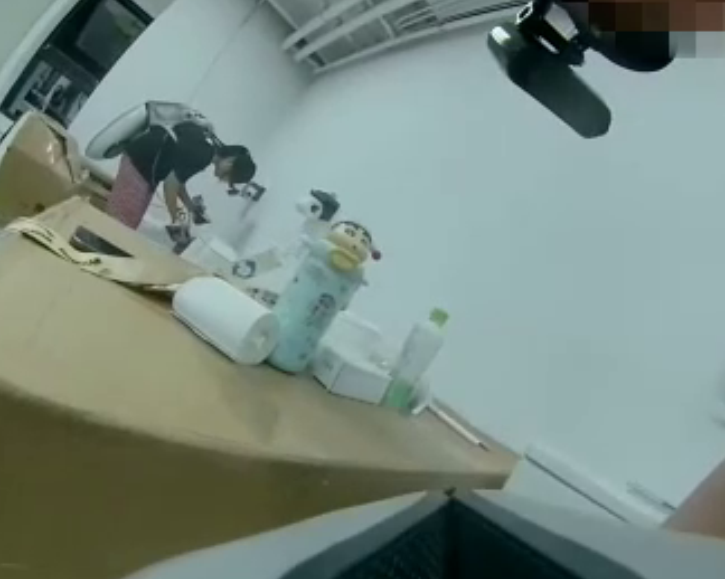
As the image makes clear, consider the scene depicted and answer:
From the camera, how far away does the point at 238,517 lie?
19.1cm

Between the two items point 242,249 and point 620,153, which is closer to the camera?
point 620,153

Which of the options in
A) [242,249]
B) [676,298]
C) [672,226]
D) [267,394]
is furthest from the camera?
[242,249]

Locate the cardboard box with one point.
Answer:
[117, 432]

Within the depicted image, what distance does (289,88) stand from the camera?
3.36m

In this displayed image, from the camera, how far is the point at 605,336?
0.59m

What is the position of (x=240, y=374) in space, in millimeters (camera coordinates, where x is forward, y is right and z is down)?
(327, -121, 81)

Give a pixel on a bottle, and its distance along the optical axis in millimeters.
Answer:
[305,289], 423 millimeters

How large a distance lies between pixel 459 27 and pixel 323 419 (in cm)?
245.4

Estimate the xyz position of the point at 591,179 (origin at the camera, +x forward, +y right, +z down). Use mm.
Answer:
(773, 610, -320)

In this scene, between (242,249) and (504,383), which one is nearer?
(504,383)

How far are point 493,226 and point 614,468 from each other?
71.5cm

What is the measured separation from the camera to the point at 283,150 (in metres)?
2.77

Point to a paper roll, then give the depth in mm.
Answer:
(224, 318), 352 mm

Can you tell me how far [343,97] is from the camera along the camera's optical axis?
2.47m

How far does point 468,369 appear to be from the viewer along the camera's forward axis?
0.78 meters

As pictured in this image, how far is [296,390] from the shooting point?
0.38m

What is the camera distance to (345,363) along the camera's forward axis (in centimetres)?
46.1

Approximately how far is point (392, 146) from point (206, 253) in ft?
3.43

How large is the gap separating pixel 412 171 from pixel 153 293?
1.17 meters
